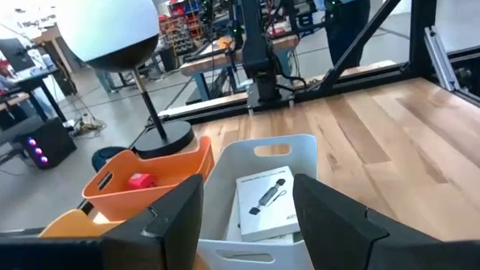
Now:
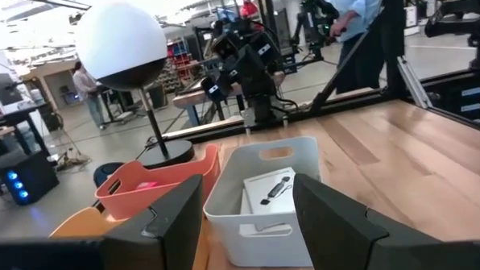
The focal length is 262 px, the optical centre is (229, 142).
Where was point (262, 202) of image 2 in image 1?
[251, 211]
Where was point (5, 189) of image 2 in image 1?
[26, 154]
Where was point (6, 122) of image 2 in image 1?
[20, 89]
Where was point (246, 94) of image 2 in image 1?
[249, 73]
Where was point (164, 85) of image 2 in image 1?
[176, 47]
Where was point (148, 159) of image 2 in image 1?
[146, 144]
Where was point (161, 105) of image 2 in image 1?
[173, 68]
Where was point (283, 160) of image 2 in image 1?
[280, 159]
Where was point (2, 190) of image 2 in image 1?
[24, 154]
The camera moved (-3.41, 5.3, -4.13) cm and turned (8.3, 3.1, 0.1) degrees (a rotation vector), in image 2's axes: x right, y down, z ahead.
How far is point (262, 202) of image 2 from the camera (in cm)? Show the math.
Same point in image 1: (251, 211)
Lens distortion: small
Without the rotation = (251, 211) rotated by (-8.3, -3.1, -0.1) degrees = (238, 253)
Shift in y = 253 - 202 = 51 px
Pixels from centre = 253 - 142 = 111 px
Depth = (focal length * move down - pixels from centre * move ahead) / shift = (262 * 5.3 - 111 * (-4.13)) / 51 = (1388.6 - (-458.43)) / 51 = 1847.03 / 51 = 36.2 cm
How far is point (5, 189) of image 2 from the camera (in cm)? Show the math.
Same point in image 1: (26, 154)
Lens distortion: small
Without the rotation = (26, 154) rotated by (-8.3, -3.1, -0.1) degrees = (-2, 194)
Shift in x = -2 - 5 = -7 px, too small to triangulate
Depth by eye ~ 338.5 cm
